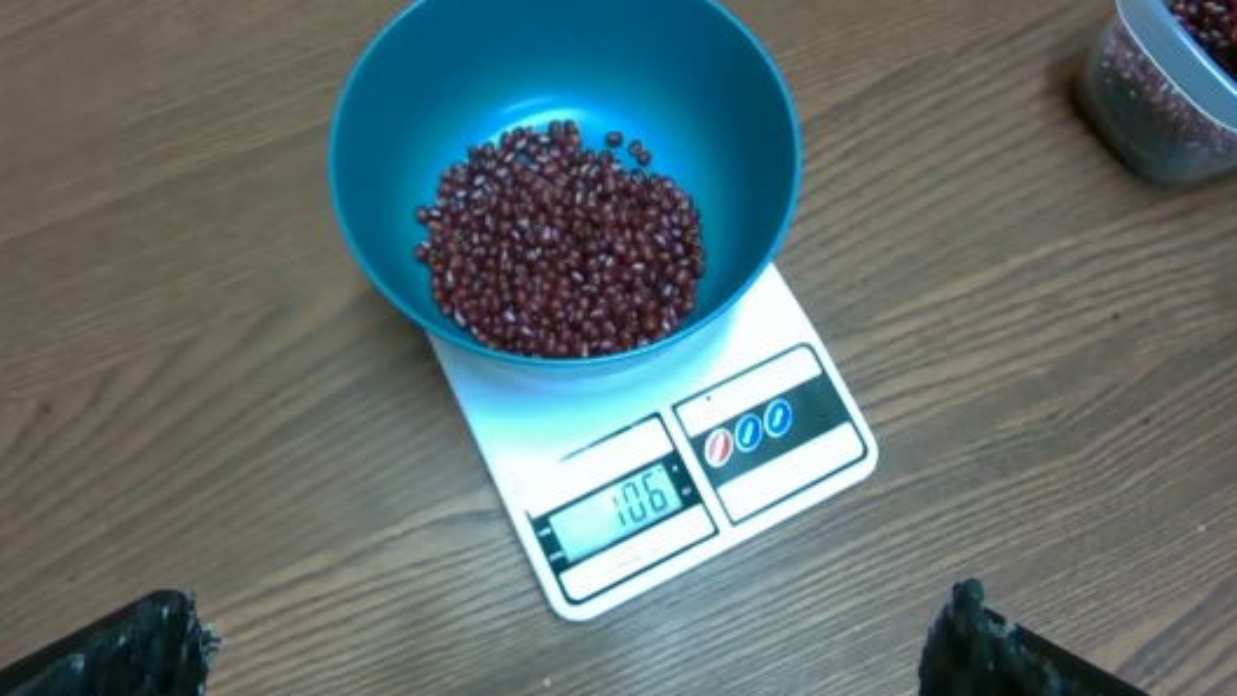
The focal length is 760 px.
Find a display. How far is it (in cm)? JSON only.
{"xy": [636, 502], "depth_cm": 31.4}
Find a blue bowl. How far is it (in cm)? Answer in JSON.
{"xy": [579, 38], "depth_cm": 32.3}
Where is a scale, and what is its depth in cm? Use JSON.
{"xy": [661, 455], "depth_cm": 31.8}
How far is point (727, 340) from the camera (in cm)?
33.1
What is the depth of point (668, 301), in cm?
30.6
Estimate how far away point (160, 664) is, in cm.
8.7
